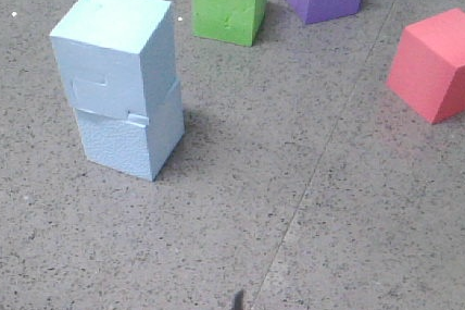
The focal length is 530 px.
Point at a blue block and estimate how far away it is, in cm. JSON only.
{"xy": [136, 145], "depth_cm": 39.4}
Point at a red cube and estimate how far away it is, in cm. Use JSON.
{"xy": [448, 59], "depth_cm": 42.4}
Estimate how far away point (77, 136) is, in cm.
45.0
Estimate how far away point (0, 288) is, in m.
0.363
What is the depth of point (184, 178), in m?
0.424
